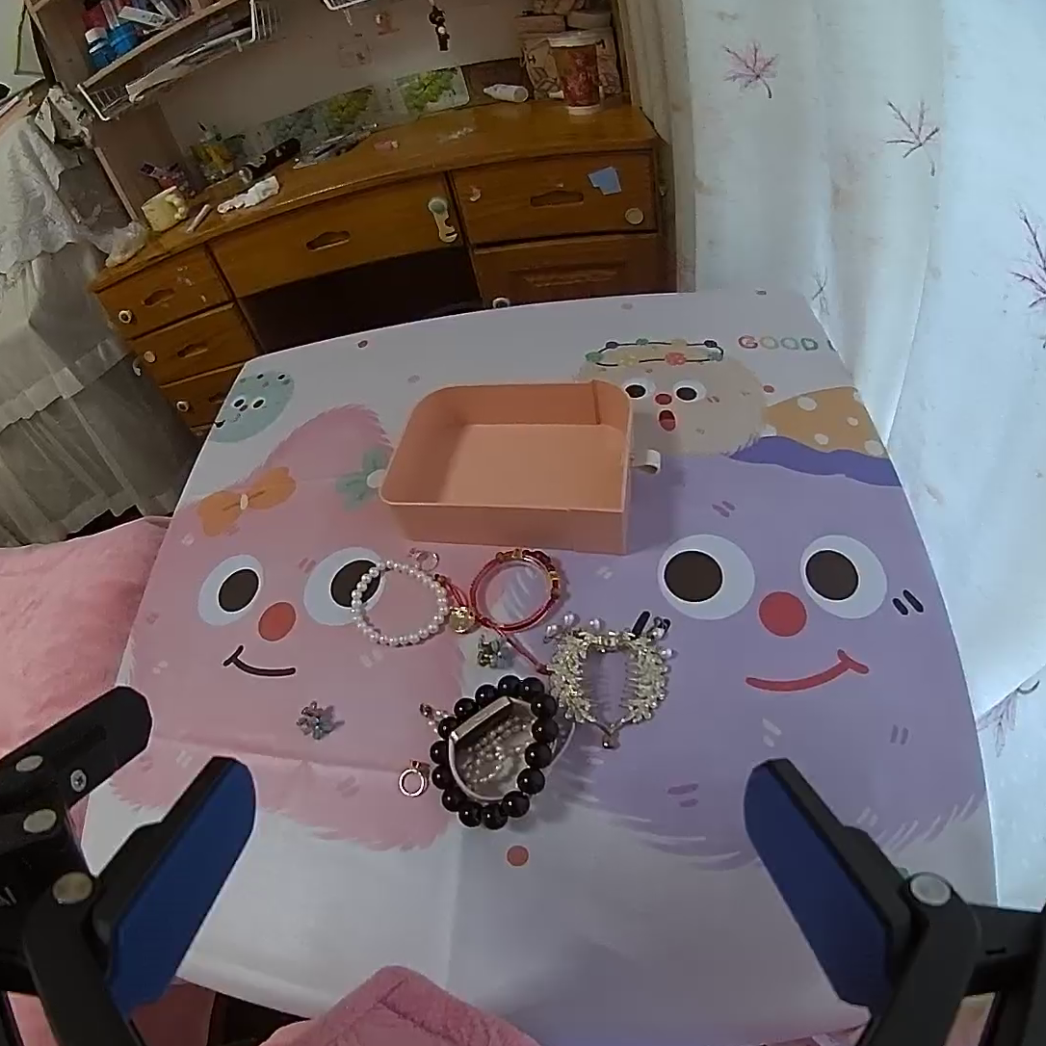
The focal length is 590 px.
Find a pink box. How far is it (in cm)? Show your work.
Pixel: (489, 464)
Endpoints: (392, 458), (629, 468)
Span in the image = √((629 − 392)² + (468 − 458)²) = 237 px
Actual span ≈ 18.4 cm
Depth = focal length × actual span / span in the image = 590 × 18.4 / 237 = 45.8 cm
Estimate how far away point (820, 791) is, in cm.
29.6
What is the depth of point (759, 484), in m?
0.414
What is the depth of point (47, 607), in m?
0.695
